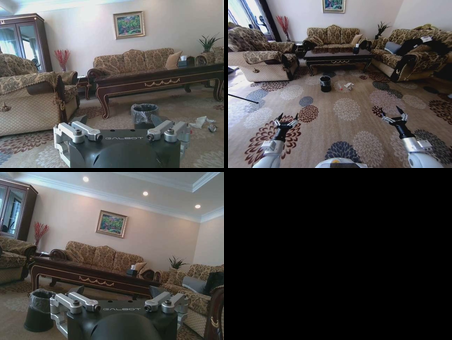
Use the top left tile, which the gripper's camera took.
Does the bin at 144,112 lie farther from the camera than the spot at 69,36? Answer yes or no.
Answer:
no
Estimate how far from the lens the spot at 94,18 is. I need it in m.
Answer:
The depth is 3.627 m.
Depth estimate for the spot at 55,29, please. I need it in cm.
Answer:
About 360.7 cm.
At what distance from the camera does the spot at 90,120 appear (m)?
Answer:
About 1.778 m from the camera.
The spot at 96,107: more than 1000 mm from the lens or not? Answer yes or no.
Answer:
yes
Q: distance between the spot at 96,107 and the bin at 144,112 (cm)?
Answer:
The distance is about 142.5 cm.
